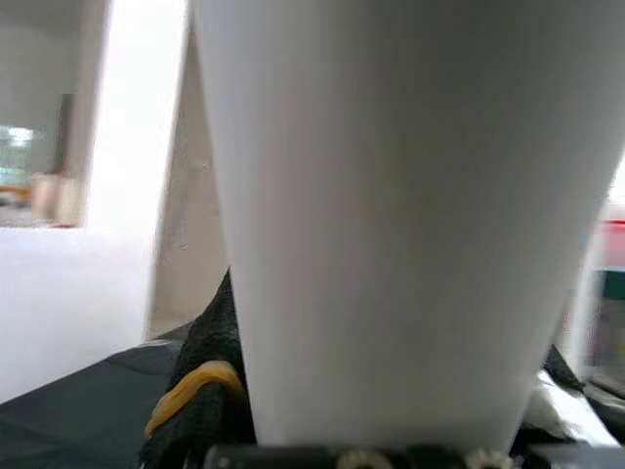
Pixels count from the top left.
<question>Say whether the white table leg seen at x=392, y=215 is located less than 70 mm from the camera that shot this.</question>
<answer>Yes.</answer>
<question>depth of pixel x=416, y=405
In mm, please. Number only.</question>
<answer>60</answer>
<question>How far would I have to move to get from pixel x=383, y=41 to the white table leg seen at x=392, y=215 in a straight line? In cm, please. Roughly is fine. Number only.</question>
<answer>2</answer>
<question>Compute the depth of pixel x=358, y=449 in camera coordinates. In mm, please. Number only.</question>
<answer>64</answer>
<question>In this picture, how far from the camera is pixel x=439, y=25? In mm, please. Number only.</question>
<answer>39</answer>
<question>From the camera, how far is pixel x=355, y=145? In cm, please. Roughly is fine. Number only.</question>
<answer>4</answer>
